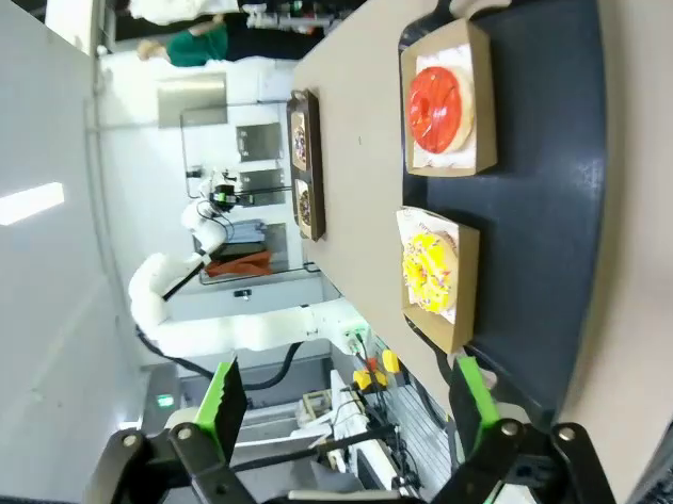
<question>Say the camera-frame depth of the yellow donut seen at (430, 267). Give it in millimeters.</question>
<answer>410</answer>
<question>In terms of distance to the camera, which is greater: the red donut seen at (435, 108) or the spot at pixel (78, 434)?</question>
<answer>spot at pixel (78, 434)</answer>
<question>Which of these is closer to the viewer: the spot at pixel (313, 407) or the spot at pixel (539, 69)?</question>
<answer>spot at pixel (539, 69)</answer>
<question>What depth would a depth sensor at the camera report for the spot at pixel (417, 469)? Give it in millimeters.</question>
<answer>914</answer>
